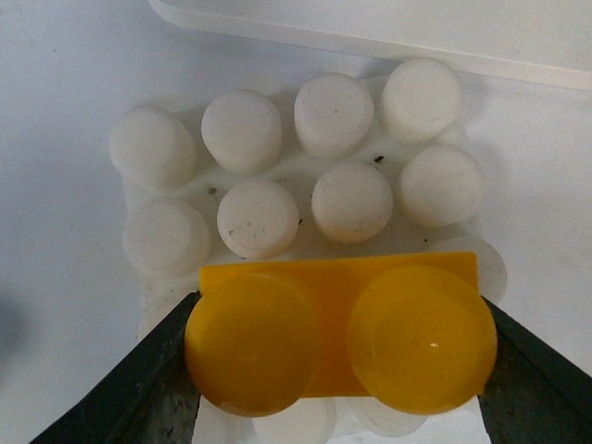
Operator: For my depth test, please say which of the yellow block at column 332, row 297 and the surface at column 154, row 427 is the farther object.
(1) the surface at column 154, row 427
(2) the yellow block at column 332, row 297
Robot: (2) the yellow block at column 332, row 297
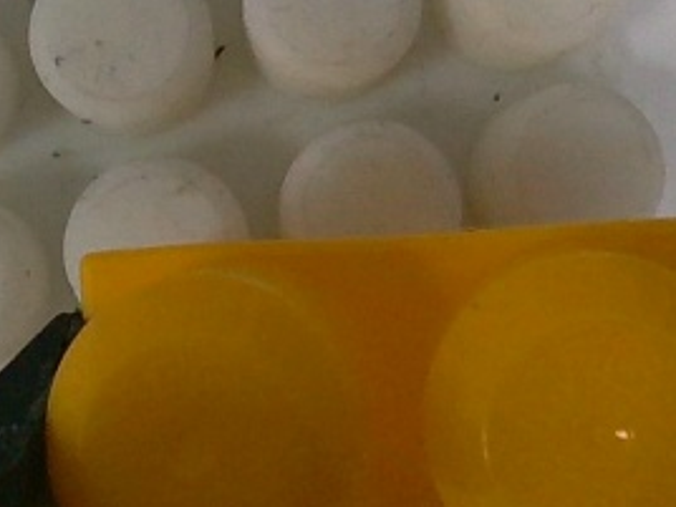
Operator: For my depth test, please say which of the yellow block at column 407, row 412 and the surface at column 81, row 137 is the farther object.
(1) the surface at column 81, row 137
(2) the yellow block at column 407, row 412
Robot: (1) the surface at column 81, row 137
